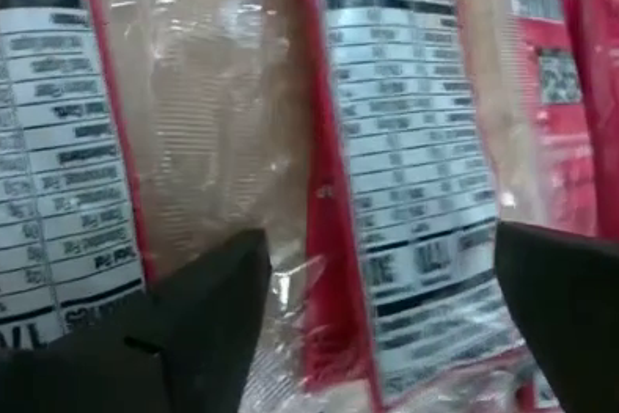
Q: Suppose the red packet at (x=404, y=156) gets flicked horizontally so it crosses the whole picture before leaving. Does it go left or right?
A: left
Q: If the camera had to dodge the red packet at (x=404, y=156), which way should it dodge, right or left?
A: left
